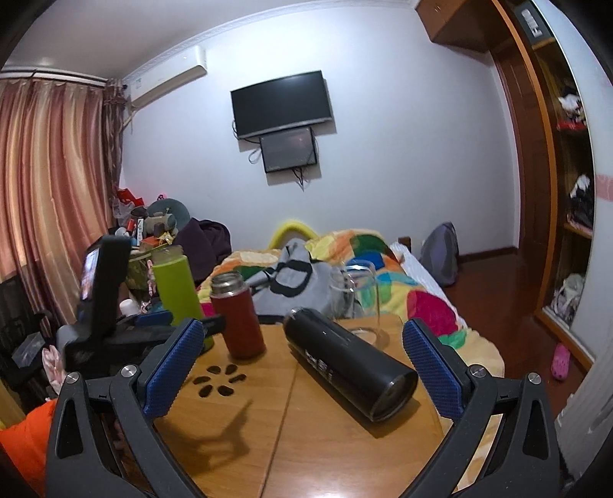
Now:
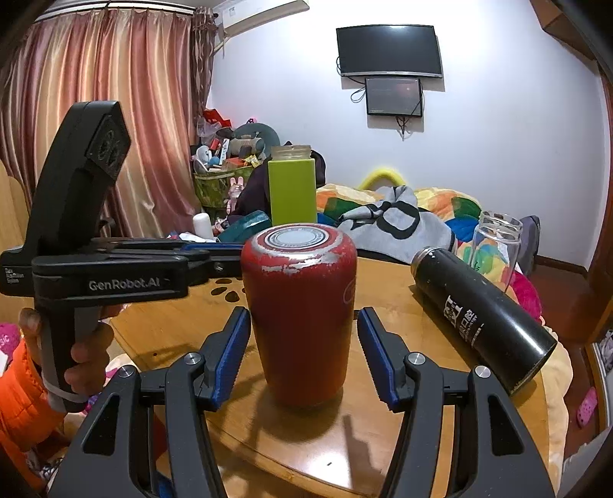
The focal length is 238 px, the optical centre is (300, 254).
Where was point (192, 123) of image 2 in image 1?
[108, 205]
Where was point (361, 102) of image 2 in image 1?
[259, 162]
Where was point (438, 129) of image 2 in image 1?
[335, 172]
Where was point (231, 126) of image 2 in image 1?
[144, 204]
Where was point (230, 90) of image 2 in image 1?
[140, 166]
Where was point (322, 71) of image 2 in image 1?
[221, 136]
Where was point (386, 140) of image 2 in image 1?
[287, 194]
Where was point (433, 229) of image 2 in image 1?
[324, 278]
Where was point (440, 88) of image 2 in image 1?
[332, 130]
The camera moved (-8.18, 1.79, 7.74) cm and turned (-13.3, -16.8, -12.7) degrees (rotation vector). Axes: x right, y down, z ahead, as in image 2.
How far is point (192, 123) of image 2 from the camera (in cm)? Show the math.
In image 1: (108, 205)
Lens distortion: too large to triangulate
Depth by eye: about 182.3 cm
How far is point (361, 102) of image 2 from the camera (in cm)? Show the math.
In image 1: (259, 162)
Lens distortion: too large to triangulate
Depth by eye: about 145.2 cm
